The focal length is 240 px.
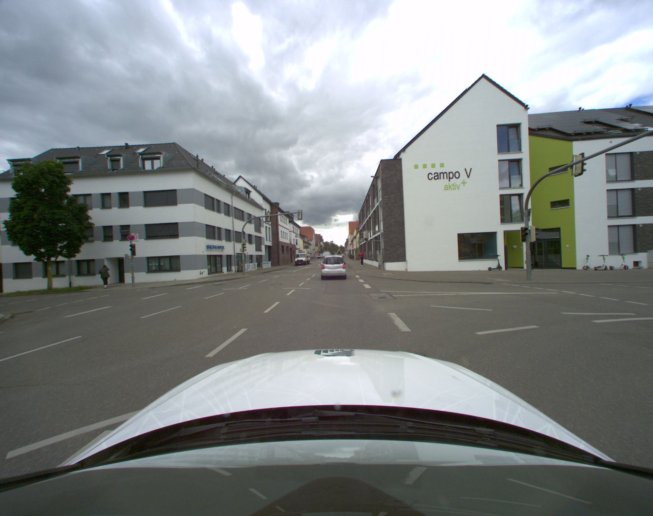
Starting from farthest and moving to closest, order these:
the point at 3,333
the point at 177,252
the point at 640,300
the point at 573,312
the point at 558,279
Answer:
the point at 177,252
the point at 558,279
the point at 640,300
the point at 3,333
the point at 573,312

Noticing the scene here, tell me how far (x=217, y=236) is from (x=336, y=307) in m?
21.1

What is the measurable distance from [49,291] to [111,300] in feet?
37.2

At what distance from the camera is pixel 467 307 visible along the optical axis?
6618mm

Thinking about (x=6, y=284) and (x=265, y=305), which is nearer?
(x=265, y=305)

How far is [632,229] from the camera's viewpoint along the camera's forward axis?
19946 millimetres

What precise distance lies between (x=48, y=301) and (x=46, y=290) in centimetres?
787

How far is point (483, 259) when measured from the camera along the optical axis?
803 inches

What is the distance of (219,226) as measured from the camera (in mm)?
24779

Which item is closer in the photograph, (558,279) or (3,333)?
(3,333)

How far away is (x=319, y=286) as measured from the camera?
475 inches

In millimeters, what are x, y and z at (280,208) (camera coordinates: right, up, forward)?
(-8980, 8319, 43094)

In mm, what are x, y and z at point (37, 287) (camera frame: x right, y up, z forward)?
(-25039, -2627, 20825)

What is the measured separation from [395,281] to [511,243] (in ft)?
53.5

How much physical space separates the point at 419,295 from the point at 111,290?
19.6 meters

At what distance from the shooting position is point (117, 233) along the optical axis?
2063 cm

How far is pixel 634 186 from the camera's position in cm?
1978

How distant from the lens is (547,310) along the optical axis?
622 cm

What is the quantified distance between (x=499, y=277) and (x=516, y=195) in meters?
11.1

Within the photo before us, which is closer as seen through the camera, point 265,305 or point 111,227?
point 265,305

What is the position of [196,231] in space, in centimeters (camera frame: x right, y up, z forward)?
(-1142, 213, 2073)

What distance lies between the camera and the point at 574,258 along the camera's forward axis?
20208 millimetres

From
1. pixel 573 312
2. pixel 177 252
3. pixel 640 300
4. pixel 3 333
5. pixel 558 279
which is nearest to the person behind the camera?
pixel 573 312
